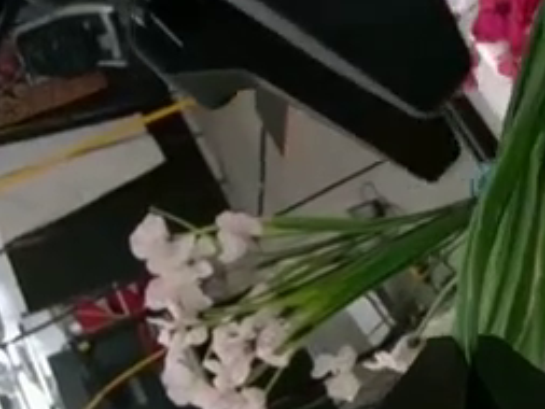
Operator: Camera-to-point (440, 166) range, in mm? Just the number.
Robot: 151
Operator: Work out which of point (507, 9) and point (304, 91) is closer to the camera.
Robot: point (304, 91)
Operator: Estimate how far point (507, 9) lies from point (459, 405) in the physical scene. Use mm. Just the number.
Robot: 416
Operator: Tell me the distance between the camera and point (459, 405). Use mm. Just the number.
Robot: 73
Operator: Point (515, 186) is how far from the camera, in mm? Just the number.
Robot: 117
Operator: Point (507, 252) and point (479, 354): which is further from the camera?
Robot: point (507, 252)
Operator: how far is it point (440, 166) to point (507, 252)
Use mm. Just the number.
Robot: 39
